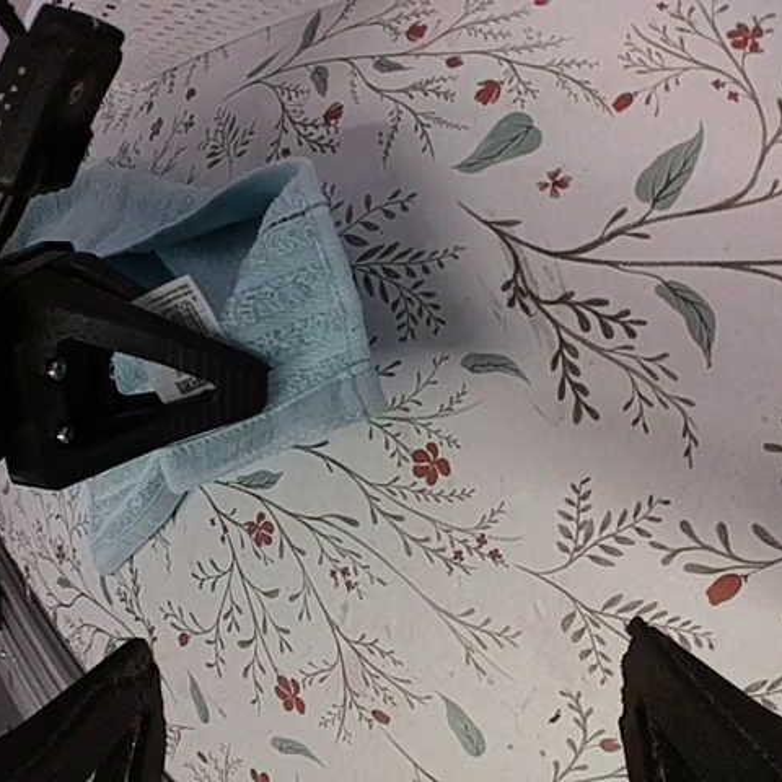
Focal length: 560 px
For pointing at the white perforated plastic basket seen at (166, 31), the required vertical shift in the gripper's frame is up.
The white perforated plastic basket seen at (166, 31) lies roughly 14.7 inches from the fingertips.
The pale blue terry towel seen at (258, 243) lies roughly 4.9 inches from the fingertips.
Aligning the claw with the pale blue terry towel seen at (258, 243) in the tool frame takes 1.5 inches to the left and 2.3 inches up.
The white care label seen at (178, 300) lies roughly 4.6 inches from the fingertips.
